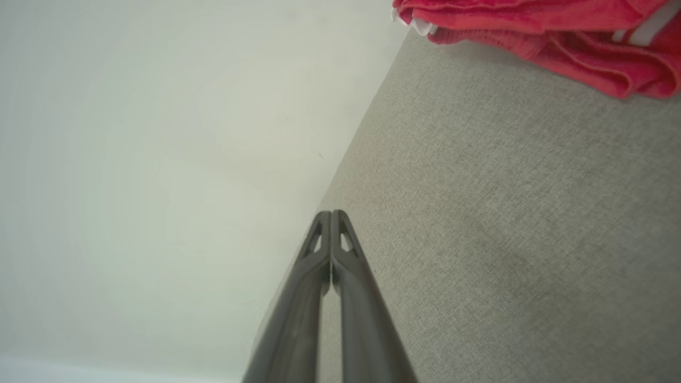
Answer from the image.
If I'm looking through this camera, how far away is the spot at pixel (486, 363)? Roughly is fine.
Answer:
Maybe 0.15 meters.
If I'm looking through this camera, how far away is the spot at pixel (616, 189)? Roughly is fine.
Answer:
Maybe 0.12 meters.
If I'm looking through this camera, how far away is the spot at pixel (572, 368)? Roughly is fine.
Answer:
Maybe 0.11 meters.
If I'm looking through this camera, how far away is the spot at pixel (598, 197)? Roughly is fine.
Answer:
Maybe 0.12 meters.
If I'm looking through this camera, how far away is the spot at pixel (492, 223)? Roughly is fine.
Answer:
Maybe 0.16 meters.
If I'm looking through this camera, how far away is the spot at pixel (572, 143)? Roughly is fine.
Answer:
Maybe 0.14 meters.
